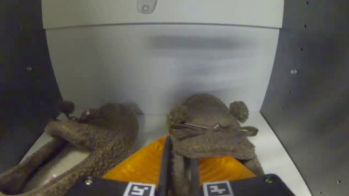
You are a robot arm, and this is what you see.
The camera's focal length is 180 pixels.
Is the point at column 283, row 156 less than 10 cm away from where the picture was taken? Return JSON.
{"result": false}
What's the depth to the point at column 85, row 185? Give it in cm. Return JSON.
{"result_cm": 7.0}
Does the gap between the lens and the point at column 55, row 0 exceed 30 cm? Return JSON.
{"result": false}
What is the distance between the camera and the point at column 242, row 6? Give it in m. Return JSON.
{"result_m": 0.176}
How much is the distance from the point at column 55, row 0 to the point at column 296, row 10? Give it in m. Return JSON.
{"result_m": 0.321}
